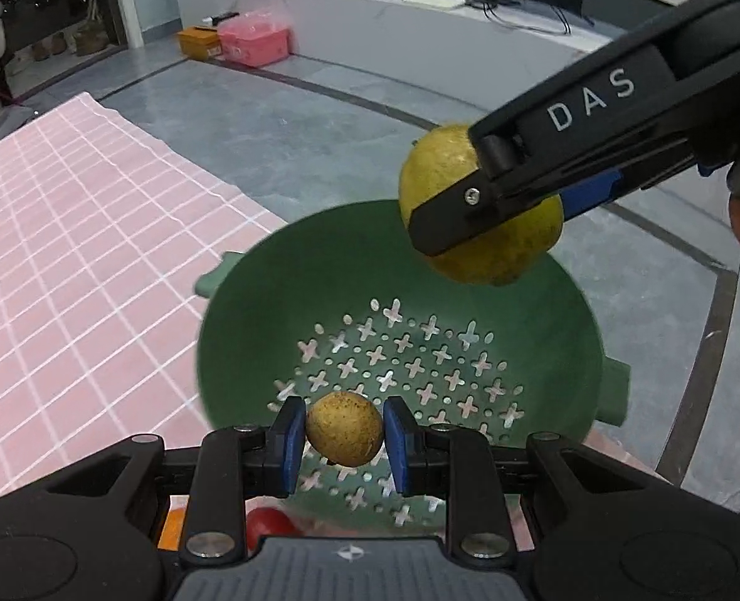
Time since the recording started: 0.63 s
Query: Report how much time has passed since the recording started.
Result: 0.63 s have passed since the recording started.
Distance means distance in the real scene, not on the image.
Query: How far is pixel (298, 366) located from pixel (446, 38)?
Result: 4.6 feet.
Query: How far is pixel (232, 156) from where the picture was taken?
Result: 4.1 feet.
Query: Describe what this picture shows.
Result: Two dark robotic grippers each hold a round yellowish item near a green colander with cross-shaped holes, beside a pink checked cloth.
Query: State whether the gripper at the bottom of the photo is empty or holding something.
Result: It is holding a small, round, yellow-brown item between its fingertips.
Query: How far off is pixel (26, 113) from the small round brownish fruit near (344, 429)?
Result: 7.1 feet.
